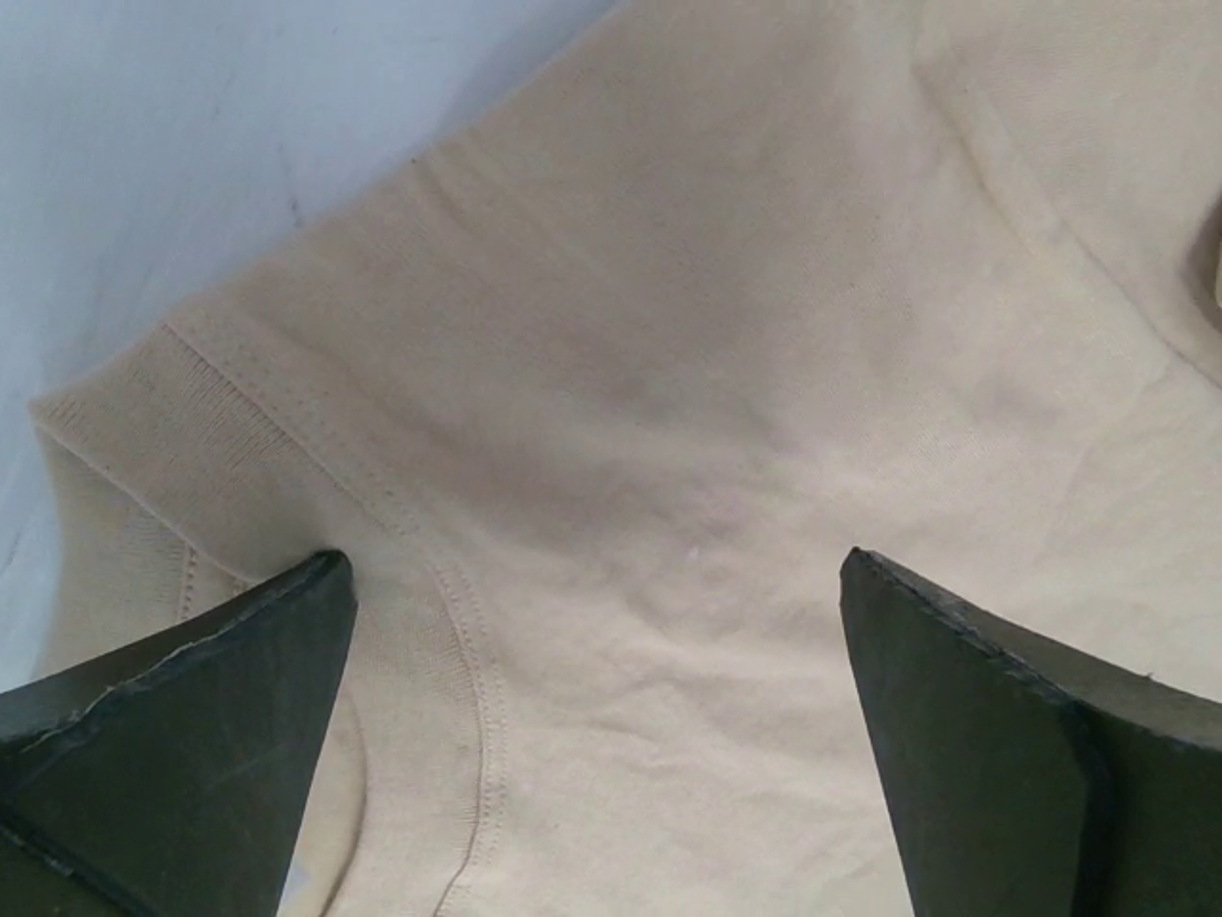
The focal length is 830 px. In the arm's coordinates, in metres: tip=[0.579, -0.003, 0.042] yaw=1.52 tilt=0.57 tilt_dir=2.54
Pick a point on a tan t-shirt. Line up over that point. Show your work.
Tan t-shirt: at (779, 306)
Where the gripper would land: (563, 532)
Gap right in the image ≈ 0.044 m
Gap up in the image ≈ 0.042 m
Image right, in the arm's axes = (cos(yaw), sin(yaw)) = (cos(1.52), sin(1.52)) = (0.051, 0.999)
Image up, in the arm's axes = (-sin(yaw), cos(yaw)) = (-0.999, 0.051)
Move = gap right * image right + gap up * image up = 0.044 * (0.051, 0.999) + 0.042 * (-0.999, 0.051) = (-0.040, 0.046) m
Goal = tip + move = (0.579, -0.003) + (-0.040, 0.046) = (0.539, 0.043) m
Distance to move = sqrt((-0.040)^2 + 0.046^2) = 0.061 m
Lined up already (within 0.02 m)? 0.061 >= 0.02, so no
